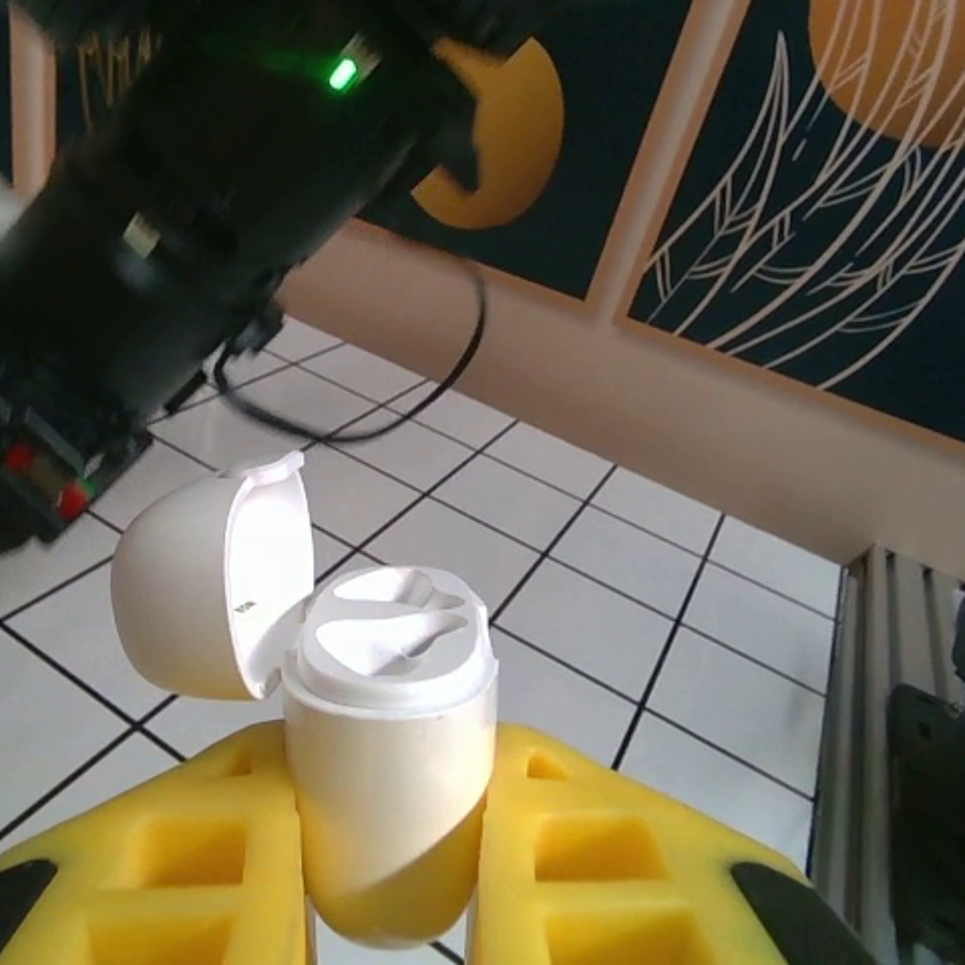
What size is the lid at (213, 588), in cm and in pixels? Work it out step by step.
Real size ~ 2.1 cm
Edges: (213, 477), (213, 696)
Size in pixels = 696 - 477 = 219 px
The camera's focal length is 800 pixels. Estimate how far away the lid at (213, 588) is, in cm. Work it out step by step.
Depth = focal length * real size / size in pixels = 800 * 2.1 / 219 = 7.7 cm
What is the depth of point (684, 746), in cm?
44.1
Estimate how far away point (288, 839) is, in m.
0.067
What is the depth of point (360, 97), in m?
0.160
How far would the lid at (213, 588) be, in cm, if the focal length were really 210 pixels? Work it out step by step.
Depth = focal length * real size / size in pixels = 210 * 2.1 / 219 = 2.0 cm
